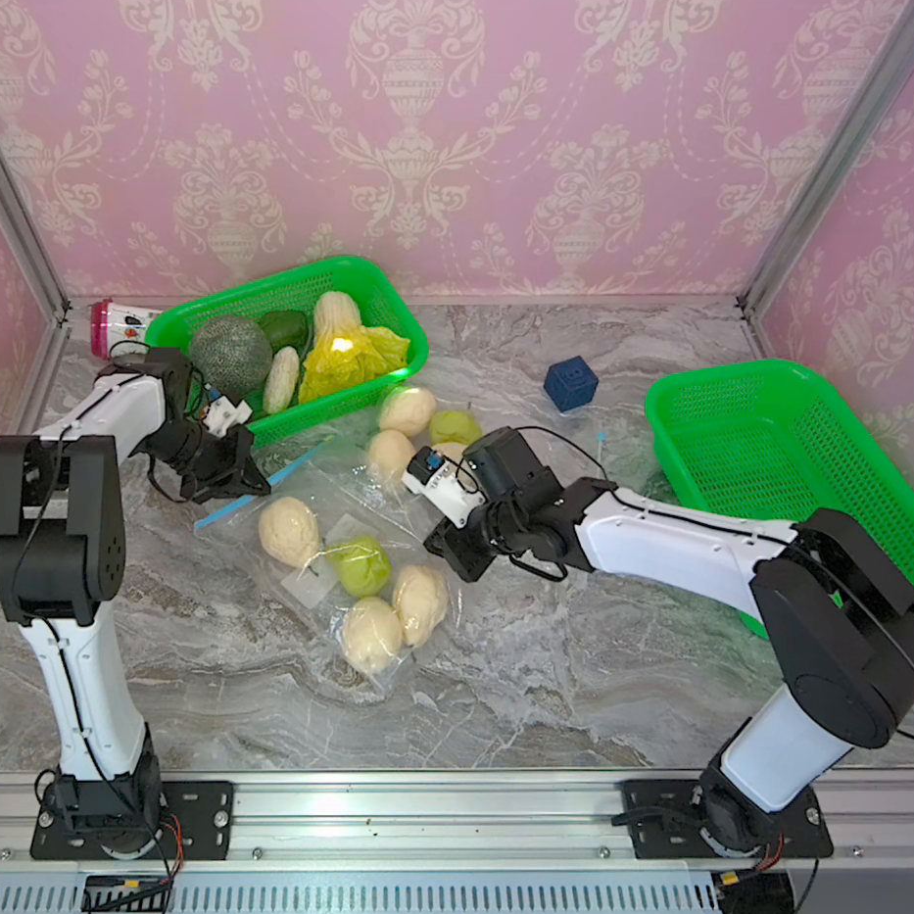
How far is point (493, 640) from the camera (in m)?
0.873
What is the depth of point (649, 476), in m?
1.018
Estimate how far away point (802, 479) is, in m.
1.000
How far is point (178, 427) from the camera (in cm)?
82.9
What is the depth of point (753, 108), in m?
0.985
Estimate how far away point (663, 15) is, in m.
0.885
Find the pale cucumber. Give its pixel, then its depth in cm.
(282, 378), 107.2 cm
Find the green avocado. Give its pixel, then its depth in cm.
(293, 328), 111.6 cm
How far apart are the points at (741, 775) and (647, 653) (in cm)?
22.8
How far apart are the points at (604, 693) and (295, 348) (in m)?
0.625
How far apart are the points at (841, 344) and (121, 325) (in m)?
1.057
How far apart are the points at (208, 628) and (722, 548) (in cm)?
60.4
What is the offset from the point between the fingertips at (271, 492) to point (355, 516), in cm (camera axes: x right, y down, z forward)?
10.8, 2.8, -1.7
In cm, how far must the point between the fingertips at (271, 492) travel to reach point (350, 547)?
13.8
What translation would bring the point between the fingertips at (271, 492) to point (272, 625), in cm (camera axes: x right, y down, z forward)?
0.8, 15.3, -5.6
